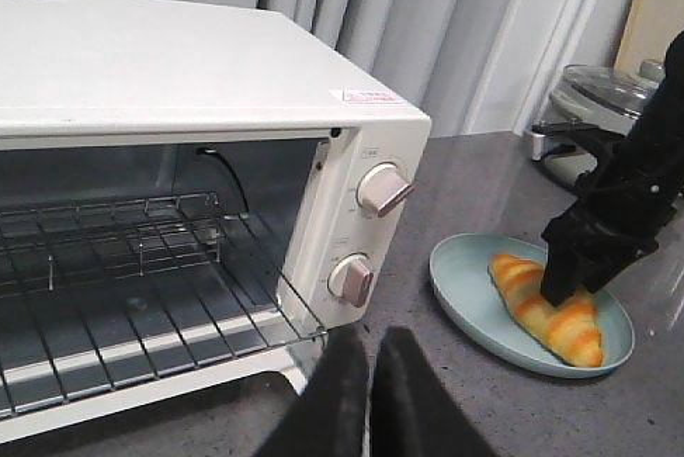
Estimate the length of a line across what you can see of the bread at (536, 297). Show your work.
Actual span ≈ 12.5 cm
Edge pixels: (491, 265), (600, 344)
Span in the image = √((600 − 491)² + (344 − 265)²) = 135 px
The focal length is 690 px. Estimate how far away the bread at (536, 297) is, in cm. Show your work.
Depth = focal length × actual span ÷ span in the image = 690 × 12.5 ÷ 135 = 63.9 cm
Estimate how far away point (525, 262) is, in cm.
66.6
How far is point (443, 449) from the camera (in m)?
0.073
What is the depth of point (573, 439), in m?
0.503
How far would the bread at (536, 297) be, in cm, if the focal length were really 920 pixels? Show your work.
Depth = focal length × actual span ÷ span in the image = 920 × 12.5 ÷ 135 = 85.2 cm
